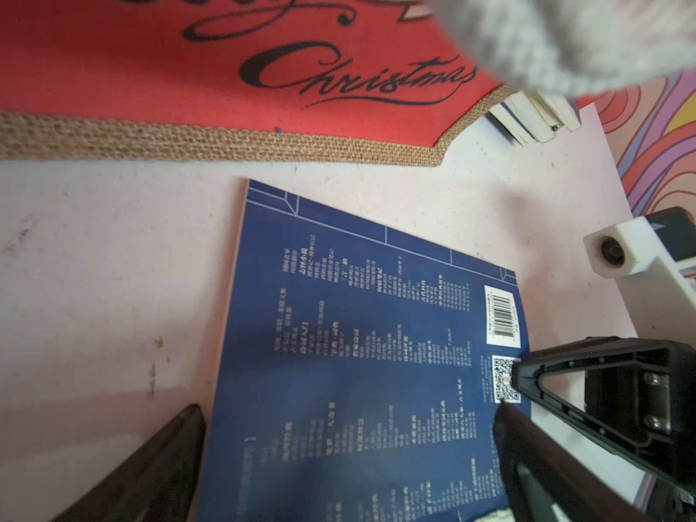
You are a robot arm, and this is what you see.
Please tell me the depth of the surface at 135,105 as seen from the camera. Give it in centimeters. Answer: Close to 9.5cm.
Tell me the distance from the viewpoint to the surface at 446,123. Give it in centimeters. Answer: Maybe 18.1cm.
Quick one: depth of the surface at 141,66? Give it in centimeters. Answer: Its depth is about 8.5cm.
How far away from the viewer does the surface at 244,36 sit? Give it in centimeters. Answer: Maybe 8.6cm.
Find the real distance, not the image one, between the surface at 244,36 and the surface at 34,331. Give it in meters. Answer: Close to 0.098m.
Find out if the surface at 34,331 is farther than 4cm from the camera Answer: yes
